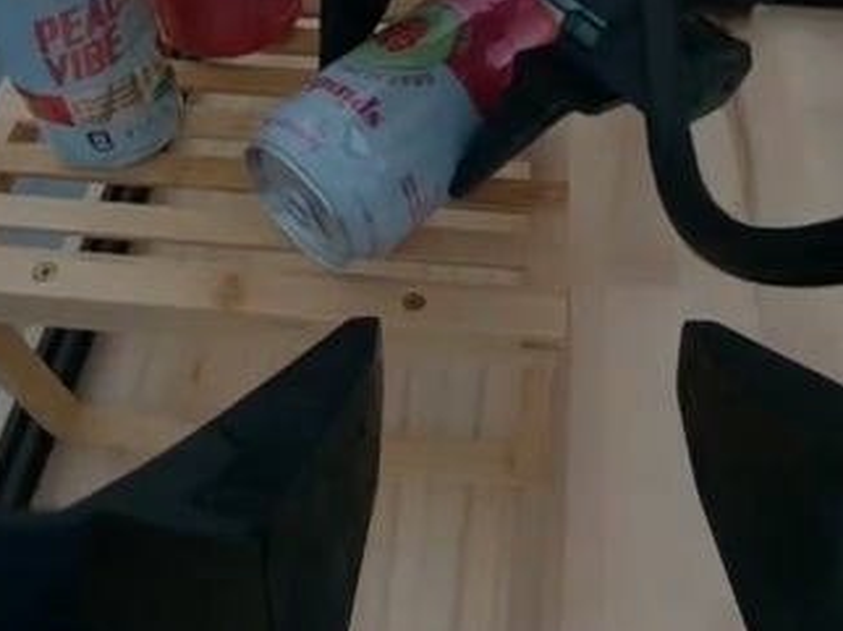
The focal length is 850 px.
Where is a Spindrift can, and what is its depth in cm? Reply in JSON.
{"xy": [359, 147], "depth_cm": 27.9}
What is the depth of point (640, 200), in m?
0.553
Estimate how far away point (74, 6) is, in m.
0.282
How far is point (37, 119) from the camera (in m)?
0.327
